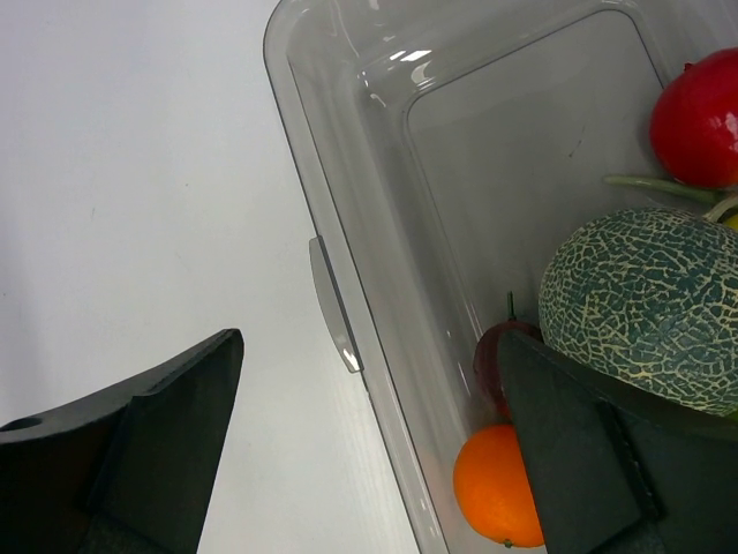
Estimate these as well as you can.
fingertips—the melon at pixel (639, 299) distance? around 13.7 cm
